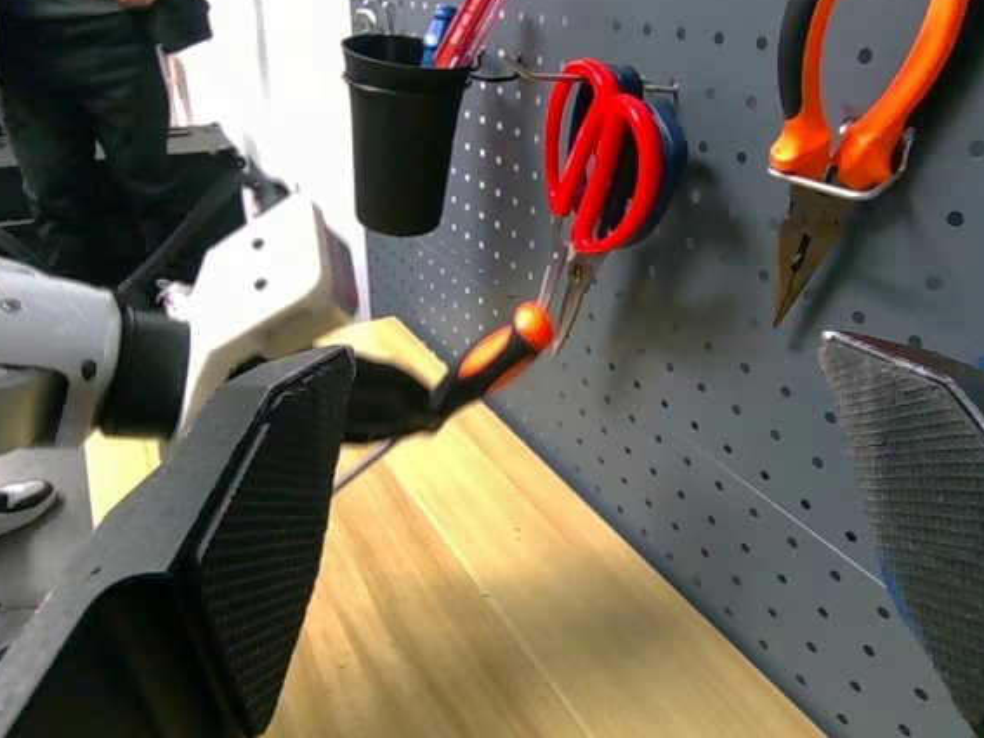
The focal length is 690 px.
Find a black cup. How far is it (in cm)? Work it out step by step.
Pixel: (405, 105)
Edges: (353, 135), (453, 135)
Size in pixels = 453 - 353 = 100 px
Actual size ≈ 6.6 cm
Distance = focal length · actual size / size in pixels = 690 · 6.6 / 100 = 45.5 cm
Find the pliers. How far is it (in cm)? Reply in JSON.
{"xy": [833, 181], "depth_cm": 25.0}
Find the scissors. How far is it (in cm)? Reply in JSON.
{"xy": [622, 198], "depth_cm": 32.8}
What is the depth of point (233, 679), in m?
0.065
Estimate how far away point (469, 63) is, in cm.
43.1
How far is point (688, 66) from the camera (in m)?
0.326
